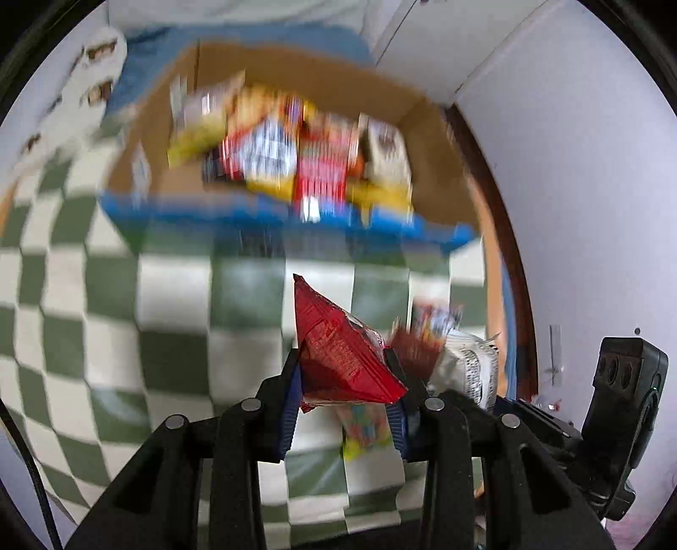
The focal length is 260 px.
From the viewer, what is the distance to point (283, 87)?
0.276 metres

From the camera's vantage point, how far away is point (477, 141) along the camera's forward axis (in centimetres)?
165.2

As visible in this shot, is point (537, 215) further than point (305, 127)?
Yes

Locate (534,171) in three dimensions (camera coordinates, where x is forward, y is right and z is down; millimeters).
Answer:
(1220, 1330, -709)

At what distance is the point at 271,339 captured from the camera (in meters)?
0.263

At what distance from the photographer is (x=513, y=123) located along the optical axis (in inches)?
49.91

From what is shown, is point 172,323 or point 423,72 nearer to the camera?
point 172,323

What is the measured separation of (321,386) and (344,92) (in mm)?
363

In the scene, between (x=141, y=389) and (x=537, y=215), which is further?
(x=537, y=215)

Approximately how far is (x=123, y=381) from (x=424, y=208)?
16.24 inches

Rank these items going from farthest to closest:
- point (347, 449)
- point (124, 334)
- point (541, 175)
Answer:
point (541, 175)
point (347, 449)
point (124, 334)

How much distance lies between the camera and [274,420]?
0.232 ft

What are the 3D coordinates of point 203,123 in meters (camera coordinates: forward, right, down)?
(0.226, -0.148, -0.176)

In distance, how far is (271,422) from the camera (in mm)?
70

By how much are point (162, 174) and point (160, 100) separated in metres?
0.095

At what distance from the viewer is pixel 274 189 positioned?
273 millimetres

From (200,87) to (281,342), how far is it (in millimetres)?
349

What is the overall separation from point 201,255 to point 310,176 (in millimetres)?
152

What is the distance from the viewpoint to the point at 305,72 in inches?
10.11

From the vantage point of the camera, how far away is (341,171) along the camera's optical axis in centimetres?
30.0

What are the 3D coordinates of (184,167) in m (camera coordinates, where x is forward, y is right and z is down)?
(0.252, -0.179, -0.133)

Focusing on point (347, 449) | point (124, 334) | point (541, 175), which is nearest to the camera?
point (124, 334)

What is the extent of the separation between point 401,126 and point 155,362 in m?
0.452
